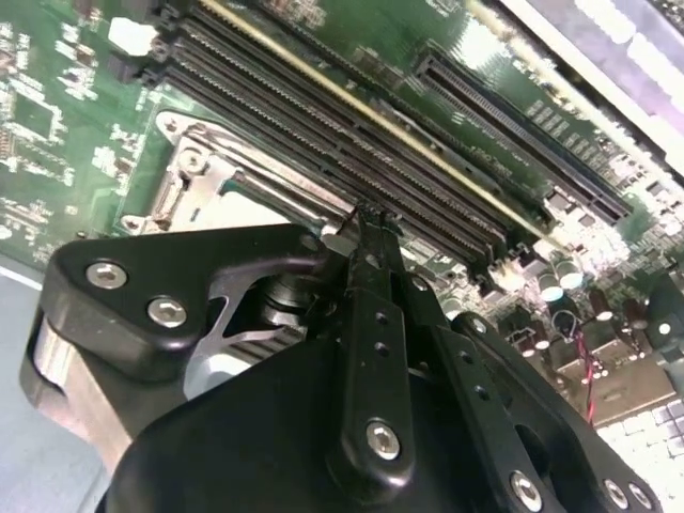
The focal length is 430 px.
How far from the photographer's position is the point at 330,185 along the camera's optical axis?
0.159m

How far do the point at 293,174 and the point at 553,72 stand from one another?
10.7 centimetres

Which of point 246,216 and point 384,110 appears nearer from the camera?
point 384,110

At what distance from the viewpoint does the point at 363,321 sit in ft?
0.287

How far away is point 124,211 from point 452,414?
6.26 inches

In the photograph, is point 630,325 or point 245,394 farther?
point 630,325

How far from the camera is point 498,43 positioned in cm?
12.2

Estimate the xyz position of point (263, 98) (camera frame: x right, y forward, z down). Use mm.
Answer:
(-25, 138, -51)

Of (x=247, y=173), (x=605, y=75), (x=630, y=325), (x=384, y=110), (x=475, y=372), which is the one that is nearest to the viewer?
(x=605, y=75)

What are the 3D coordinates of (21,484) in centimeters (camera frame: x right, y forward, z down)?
(-12.3, 16.2, 8.9)

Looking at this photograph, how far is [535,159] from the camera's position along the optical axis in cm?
13.4

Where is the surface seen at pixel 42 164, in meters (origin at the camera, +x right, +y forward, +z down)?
(-0.120, 0.169, -0.036)

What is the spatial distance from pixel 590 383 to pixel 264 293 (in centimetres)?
14.2

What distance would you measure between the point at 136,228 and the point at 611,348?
211mm

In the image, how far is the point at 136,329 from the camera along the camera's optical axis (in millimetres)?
65

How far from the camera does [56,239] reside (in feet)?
0.644

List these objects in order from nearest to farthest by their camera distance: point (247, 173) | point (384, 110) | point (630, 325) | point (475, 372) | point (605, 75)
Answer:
point (605, 75)
point (475, 372)
point (384, 110)
point (247, 173)
point (630, 325)

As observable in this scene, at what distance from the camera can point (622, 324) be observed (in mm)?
181

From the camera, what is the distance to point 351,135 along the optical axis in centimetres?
14.4

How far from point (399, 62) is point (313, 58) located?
0.026 meters

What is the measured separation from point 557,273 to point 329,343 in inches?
4.87

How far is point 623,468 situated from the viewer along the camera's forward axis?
0.084m

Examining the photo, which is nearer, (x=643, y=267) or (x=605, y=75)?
(x=605, y=75)
